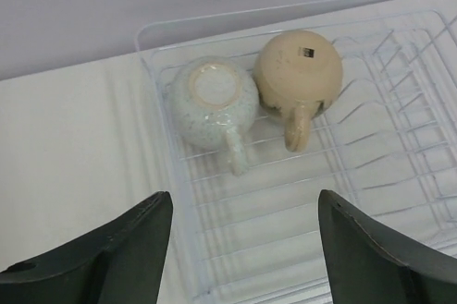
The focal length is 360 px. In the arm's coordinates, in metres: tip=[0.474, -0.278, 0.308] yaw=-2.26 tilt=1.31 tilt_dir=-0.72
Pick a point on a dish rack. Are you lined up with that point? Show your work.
Dish rack: at (422, 153)
Where the gripper would land if lowered vertically: (221, 276)
Gap right in the picture ≈ 0.266 m
Gap up in the picture ≈ 0.158 m
Picture right, in the arm's axes = (cos(yaw), sin(yaw)) = (cos(-2.26), sin(-2.26)) = (-0.636, -0.772)
Picture up, in the arm's axes = (-sin(yaw), cos(yaw)) = (0.772, -0.636)
Move = gap right × picture right + gap up × picture up = 0.266 × (-0.636, -0.772) + 0.158 × (0.772, -0.636) = (-0.047, -0.306) m
Goal = tip + move = (0.474, -0.278) + (-0.047, -0.306) = (0.427, -0.584) m
Distance to move = √((-0.047)² + (-0.306)²) = 0.310 m
Lined up (within 0.02 m)? 0.310 ≥ 0.02, so no
